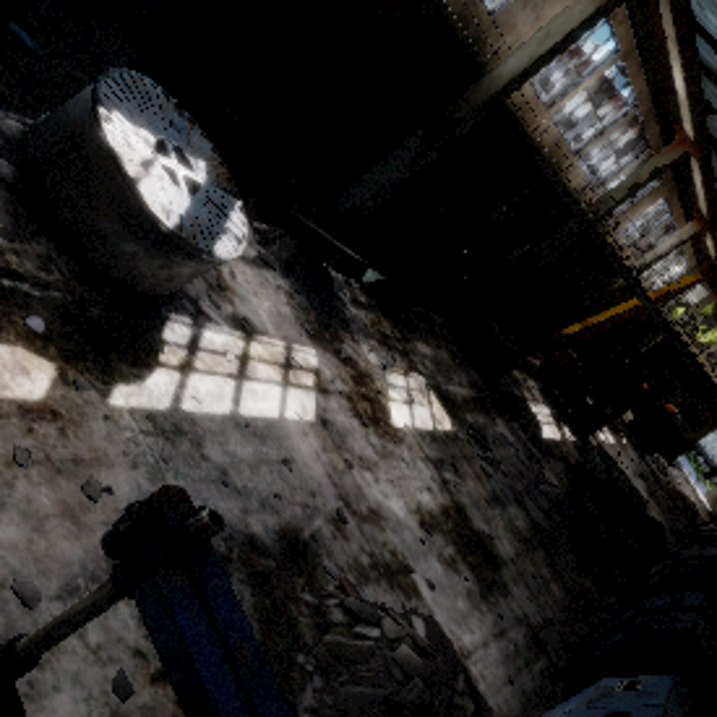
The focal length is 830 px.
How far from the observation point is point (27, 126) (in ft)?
27.7

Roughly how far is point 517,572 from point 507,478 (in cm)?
305

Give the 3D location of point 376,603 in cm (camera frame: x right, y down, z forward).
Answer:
(20, 245, 829)

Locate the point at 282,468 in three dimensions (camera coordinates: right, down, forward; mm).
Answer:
(-741, 1127, 8523)

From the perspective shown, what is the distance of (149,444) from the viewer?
22.8 ft

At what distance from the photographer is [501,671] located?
31.7 feet

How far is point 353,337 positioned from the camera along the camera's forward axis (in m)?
13.1

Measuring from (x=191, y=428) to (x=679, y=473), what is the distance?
43254 millimetres

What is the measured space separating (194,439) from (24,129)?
338cm

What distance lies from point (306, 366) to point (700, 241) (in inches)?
1611

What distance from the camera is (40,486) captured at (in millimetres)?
5678

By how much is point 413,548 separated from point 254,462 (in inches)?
106

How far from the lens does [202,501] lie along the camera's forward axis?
7026 millimetres

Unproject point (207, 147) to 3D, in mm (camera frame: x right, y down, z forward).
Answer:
(-1598, -2251, 9147)

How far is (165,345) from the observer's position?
8185 millimetres

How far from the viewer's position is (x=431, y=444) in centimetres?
1287

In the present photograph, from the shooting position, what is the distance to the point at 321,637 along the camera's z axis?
714 centimetres

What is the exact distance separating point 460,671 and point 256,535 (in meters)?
3.03
